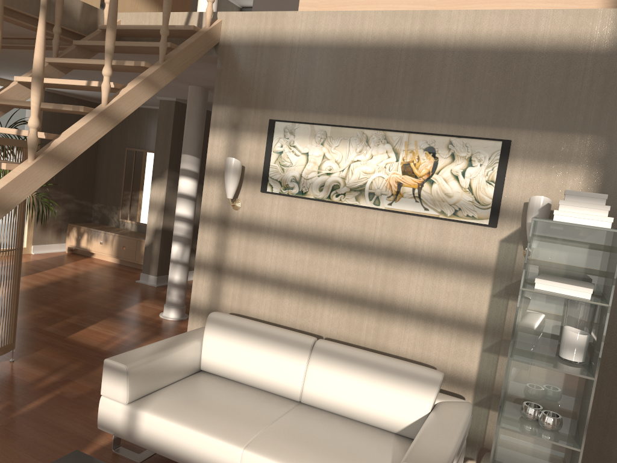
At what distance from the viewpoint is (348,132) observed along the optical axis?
333 centimetres

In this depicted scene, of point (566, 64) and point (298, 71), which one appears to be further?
point (298, 71)

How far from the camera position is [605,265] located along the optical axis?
2.54 metres

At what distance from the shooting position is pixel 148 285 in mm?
6894

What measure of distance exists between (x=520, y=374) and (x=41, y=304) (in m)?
4.71

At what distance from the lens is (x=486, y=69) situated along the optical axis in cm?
299

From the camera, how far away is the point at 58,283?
6.42 metres

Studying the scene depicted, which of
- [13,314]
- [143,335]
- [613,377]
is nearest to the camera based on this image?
[613,377]

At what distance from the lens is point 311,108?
3.45 meters

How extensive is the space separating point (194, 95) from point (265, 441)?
3.81 meters

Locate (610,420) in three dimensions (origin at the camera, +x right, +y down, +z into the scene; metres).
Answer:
(1.58, 0.99, 2.80)

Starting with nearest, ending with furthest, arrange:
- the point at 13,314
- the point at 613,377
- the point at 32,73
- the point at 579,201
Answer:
the point at 579,201
the point at 32,73
the point at 613,377
the point at 13,314

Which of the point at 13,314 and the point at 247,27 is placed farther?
the point at 13,314

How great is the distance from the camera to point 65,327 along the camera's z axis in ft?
16.0

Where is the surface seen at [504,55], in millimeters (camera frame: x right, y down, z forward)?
(1080, -974, 2952)

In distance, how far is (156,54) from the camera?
3.69m

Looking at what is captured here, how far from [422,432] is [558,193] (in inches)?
57.3

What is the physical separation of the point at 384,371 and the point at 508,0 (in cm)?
224

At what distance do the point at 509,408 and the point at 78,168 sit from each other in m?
7.60

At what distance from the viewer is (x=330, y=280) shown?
11.3 feet

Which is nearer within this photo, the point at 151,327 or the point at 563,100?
the point at 563,100

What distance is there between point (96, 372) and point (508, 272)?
3.00 m

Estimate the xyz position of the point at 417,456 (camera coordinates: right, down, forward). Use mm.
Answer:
(445, 920, 2185)
